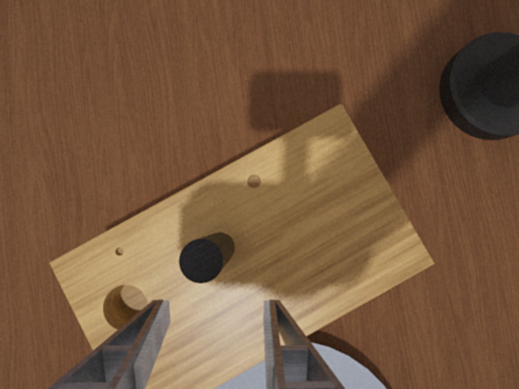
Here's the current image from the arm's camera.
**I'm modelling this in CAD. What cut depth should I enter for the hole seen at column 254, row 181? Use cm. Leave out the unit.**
0.4

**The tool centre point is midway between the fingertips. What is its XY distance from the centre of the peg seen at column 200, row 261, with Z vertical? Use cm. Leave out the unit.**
1.6

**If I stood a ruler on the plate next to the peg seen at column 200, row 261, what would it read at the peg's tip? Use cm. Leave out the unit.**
6.5

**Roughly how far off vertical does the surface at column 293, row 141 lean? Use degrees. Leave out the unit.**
90

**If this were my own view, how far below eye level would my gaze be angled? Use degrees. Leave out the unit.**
86

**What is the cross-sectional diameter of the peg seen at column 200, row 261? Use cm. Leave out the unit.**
1.9

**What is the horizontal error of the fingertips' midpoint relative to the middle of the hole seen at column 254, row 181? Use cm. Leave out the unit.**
5.4

